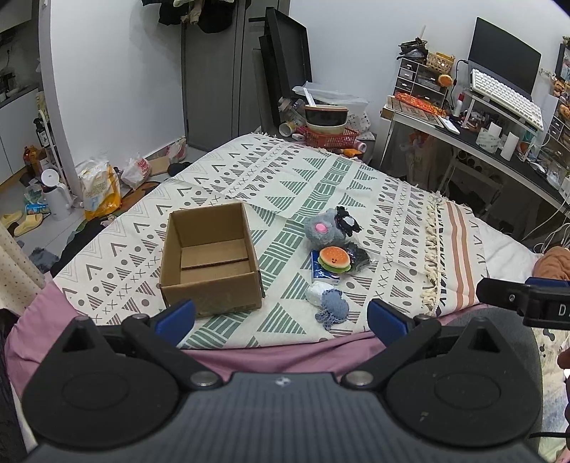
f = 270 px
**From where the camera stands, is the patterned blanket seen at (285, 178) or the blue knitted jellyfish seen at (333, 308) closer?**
That would be the blue knitted jellyfish.

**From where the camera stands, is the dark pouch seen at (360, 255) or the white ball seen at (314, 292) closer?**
That would be the white ball.

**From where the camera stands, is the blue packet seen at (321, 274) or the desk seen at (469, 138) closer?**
That would be the blue packet.

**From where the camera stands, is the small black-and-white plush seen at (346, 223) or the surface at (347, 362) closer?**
That would be the surface at (347, 362).

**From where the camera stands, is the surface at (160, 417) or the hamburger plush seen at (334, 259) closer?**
That would be the surface at (160, 417).

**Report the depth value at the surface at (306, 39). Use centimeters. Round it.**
103 centimeters, roughly.

